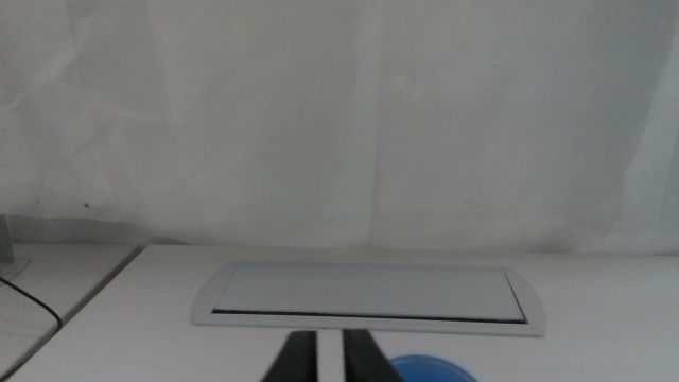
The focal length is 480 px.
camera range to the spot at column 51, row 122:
56.0 cm
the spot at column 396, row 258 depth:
55.4 cm
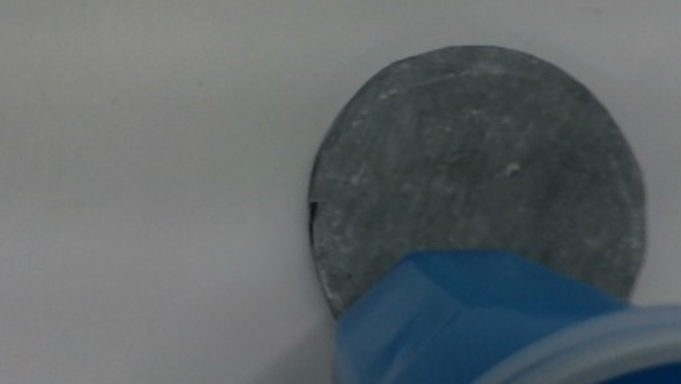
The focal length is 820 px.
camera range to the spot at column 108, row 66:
19.2 cm
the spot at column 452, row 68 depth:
19.9 cm
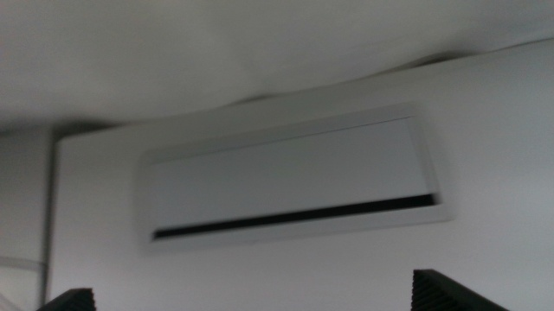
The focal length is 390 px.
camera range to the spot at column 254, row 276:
40.9 cm
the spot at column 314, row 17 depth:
32.3 cm
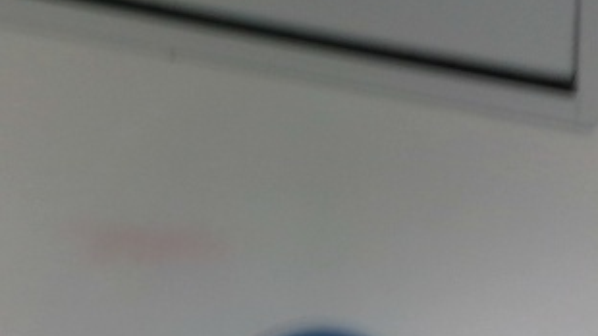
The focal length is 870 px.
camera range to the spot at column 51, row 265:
34.0 cm
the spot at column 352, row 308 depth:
34.8 cm
